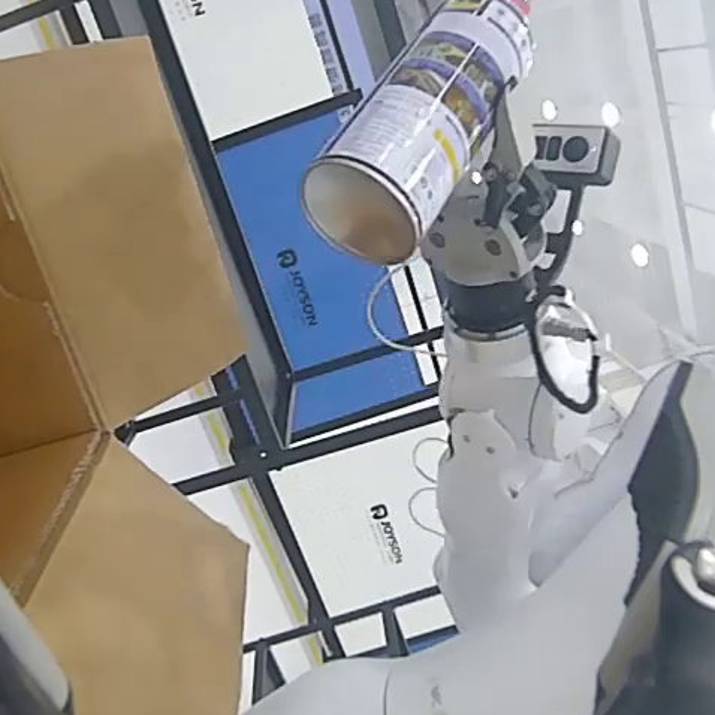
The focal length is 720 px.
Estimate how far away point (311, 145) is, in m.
3.073
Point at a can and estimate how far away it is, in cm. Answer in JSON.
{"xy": [395, 160], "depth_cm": 33.7}
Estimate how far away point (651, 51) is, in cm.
579.6
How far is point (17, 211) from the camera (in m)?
0.414
